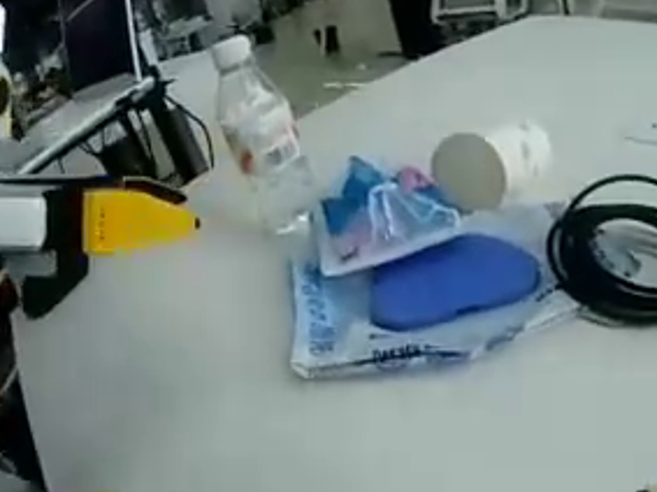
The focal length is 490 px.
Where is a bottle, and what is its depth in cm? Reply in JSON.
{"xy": [258, 119], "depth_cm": 35.8}
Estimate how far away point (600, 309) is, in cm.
25.9
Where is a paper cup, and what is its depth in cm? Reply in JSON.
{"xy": [484, 170], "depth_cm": 34.1}
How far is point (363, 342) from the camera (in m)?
0.284
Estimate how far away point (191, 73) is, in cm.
176.0
